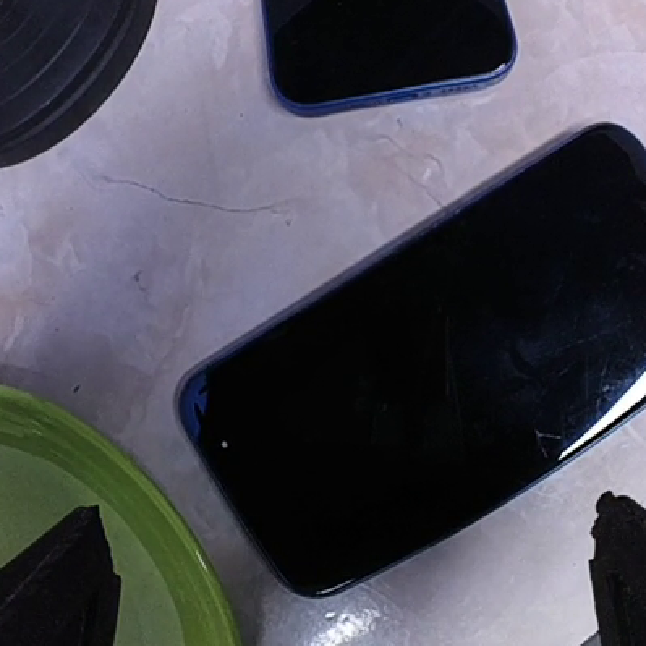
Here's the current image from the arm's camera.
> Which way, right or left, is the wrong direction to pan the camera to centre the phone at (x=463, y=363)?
Left.
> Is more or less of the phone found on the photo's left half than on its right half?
Less.
